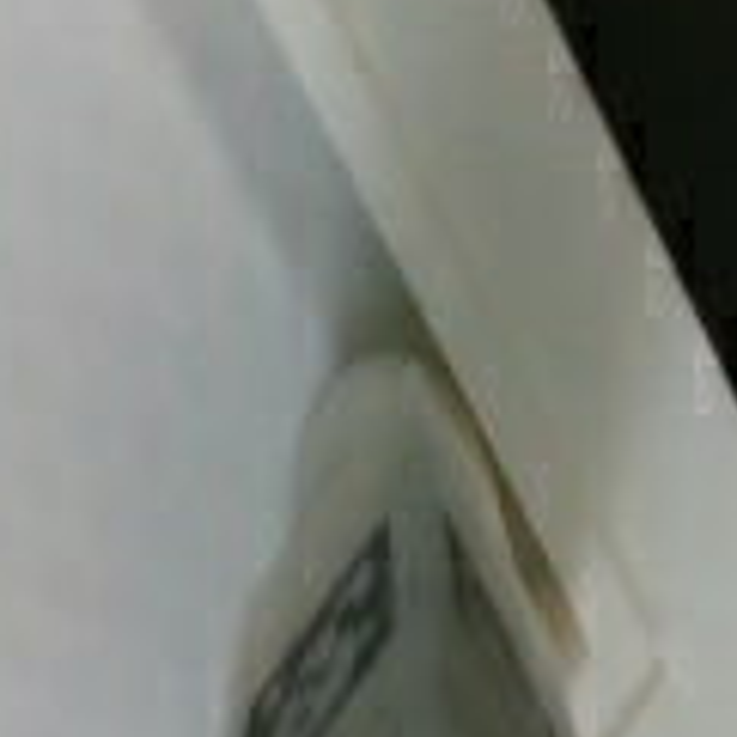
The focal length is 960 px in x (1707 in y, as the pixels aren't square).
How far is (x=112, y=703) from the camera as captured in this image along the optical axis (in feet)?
0.522

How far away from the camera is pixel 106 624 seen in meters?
0.157

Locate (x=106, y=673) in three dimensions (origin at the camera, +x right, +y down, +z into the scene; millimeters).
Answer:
(-42, 28, 158)

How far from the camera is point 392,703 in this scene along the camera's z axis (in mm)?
79

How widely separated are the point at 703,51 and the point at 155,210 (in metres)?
0.086

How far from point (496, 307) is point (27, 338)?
74 mm

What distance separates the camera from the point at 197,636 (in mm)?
158

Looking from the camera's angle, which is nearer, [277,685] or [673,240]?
[277,685]

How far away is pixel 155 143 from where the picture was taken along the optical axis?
5.82 inches

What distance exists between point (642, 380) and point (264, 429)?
0.060 metres

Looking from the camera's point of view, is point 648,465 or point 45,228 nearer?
point 648,465

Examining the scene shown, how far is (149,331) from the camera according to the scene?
15.1 centimetres

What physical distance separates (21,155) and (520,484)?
3.15 inches

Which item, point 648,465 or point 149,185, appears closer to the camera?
point 648,465

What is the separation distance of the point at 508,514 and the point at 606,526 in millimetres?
13

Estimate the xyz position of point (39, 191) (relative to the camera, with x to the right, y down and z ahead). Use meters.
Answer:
(-0.050, -0.015, 0.149)

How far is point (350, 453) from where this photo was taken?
0.115 meters

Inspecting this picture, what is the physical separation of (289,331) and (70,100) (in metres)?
0.038

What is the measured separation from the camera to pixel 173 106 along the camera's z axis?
0.482 ft

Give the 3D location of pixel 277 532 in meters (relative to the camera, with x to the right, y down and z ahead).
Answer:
(-0.015, 0.015, 0.156)

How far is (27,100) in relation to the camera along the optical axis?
0.482 feet

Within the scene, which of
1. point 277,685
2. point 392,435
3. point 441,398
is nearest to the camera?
point 277,685

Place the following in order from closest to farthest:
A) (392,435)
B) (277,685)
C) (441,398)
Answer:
(277,685), (392,435), (441,398)
